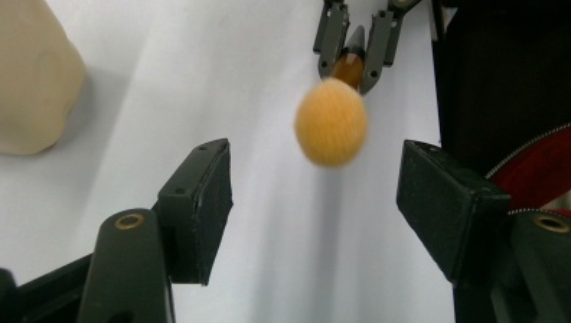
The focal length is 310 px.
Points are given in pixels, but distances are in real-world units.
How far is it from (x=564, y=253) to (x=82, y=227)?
0.769ft

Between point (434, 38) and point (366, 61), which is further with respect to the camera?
point (434, 38)

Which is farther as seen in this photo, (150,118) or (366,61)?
(150,118)

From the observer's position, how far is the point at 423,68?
0.294 meters

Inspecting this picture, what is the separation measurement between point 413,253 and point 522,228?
18.6cm

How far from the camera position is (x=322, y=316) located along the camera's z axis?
21.0 centimetres

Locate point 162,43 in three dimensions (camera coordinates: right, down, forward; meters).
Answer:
(-0.101, -0.096, 0.254)

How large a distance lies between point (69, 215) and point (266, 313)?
0.143 metres

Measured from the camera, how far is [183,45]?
10.14 inches

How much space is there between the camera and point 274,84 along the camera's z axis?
261 millimetres

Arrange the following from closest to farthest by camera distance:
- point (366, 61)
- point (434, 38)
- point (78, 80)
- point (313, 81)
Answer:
point (366, 61), point (78, 80), point (313, 81), point (434, 38)

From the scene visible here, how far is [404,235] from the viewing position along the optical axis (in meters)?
0.239

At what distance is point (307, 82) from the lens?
0.874 ft

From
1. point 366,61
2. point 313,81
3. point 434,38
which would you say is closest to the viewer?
point 366,61

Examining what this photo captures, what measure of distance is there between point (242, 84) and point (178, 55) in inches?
2.27

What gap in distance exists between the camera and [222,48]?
26.3 cm

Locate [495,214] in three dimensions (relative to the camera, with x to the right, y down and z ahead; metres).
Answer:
(0.047, 0.012, 0.070)

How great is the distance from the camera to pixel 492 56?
29.4 centimetres

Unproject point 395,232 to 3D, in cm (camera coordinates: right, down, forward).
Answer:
(8.4, 5.4, 23.8)

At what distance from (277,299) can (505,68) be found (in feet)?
0.940

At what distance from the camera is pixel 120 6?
258 millimetres

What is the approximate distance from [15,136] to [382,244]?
24.8 centimetres

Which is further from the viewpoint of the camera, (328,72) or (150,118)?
(150,118)
